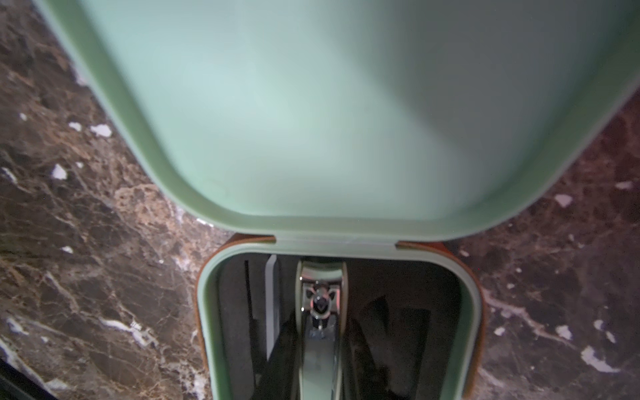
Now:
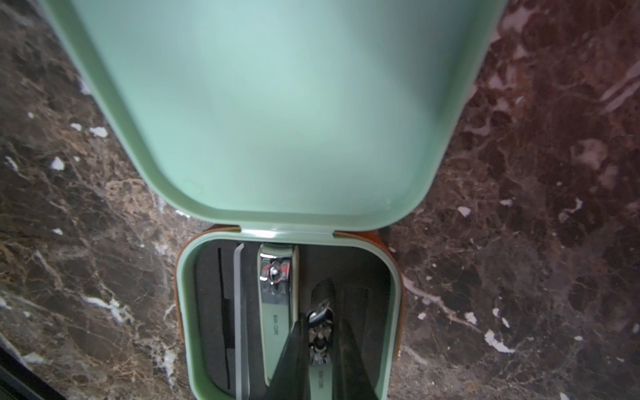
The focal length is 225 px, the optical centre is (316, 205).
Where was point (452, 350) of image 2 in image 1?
[537, 370]
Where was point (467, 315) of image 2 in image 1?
[559, 329]
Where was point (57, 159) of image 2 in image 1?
[58, 167]
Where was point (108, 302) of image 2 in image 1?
[129, 325]
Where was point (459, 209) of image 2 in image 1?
[556, 198]
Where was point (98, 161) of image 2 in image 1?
[104, 165]
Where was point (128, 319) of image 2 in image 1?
[152, 342]
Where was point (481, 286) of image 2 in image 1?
[581, 294]
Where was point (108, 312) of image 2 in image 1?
[129, 336]
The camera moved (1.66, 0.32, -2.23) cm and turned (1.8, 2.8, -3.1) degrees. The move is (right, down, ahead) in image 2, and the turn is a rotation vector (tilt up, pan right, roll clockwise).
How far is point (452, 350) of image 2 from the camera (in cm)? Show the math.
Same point in image 1: (537, 370)
Lens distortion: small, but non-square pixels can throw off triangulation
Depth ≈ 13.3 cm
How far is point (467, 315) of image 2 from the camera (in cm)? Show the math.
Same point in image 1: (559, 329)
Lens distortion: small, but non-square pixels can throw off triangulation
Depth ≈ 12.7 cm
